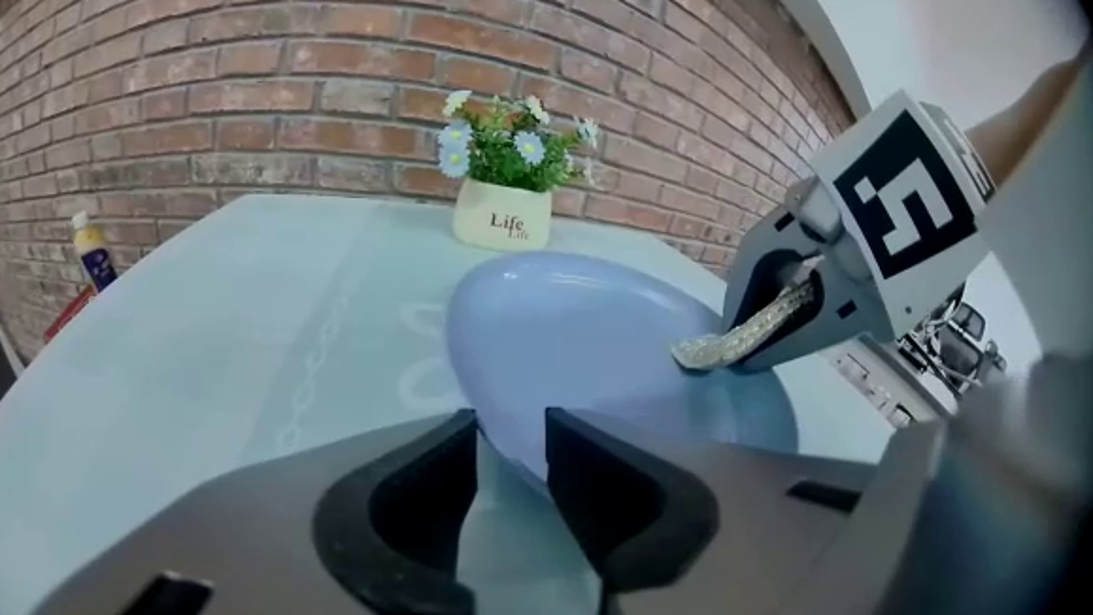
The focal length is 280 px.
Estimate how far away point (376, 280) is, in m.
0.231
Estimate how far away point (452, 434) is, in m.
0.078
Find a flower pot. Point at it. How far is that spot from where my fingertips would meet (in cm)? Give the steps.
Where the fingertips would meet: pixel (526, 406), depth: about 11.0 cm
Flower pot: pixel (497, 217), depth: about 31.4 cm
Forward = object depth - fingertip depth = 31.4 - 11.0 = 20.4 cm
Right of the fingertips: about -1.8 cm
Down from the fingertips: about -11.8 cm
Total distance = sqrt(forward^2 + right^2 + down^2) = sqrt(20.4^2 + (-1.8)^2 + (-11.8)^2) = 23.6 cm
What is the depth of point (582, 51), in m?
0.391
